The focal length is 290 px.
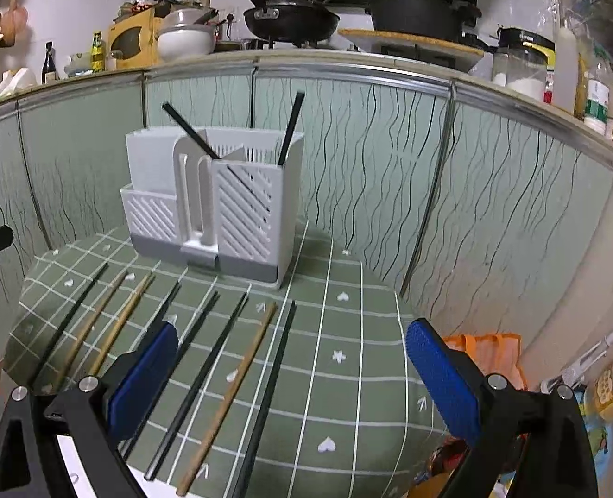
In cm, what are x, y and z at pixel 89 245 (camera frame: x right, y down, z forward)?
(-36.9, -0.5, 38.5)

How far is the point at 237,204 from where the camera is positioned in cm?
30.7

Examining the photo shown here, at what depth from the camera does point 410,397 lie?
0.242 metres

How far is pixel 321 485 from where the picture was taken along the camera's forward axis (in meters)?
0.170

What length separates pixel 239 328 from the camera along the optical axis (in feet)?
0.988

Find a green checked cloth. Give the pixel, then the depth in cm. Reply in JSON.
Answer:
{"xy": [340, 335], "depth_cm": 31.0}

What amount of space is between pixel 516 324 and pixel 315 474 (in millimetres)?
672

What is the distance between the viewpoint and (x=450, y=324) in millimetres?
662

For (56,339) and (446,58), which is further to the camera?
(446,58)

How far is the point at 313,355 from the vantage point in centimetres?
28.5

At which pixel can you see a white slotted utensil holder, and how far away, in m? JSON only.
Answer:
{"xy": [215, 201], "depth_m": 0.308}

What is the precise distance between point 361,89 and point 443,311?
55.5 centimetres

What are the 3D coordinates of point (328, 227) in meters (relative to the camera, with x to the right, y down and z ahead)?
(0.055, -0.054, 0.702)

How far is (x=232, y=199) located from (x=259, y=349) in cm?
16.5

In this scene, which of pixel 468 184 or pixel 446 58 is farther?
pixel 446 58

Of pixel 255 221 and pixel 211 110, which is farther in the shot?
pixel 211 110

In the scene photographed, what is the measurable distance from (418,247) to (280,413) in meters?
0.499

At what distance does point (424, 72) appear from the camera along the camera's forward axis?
1.446 ft

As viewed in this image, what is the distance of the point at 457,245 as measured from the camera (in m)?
0.565
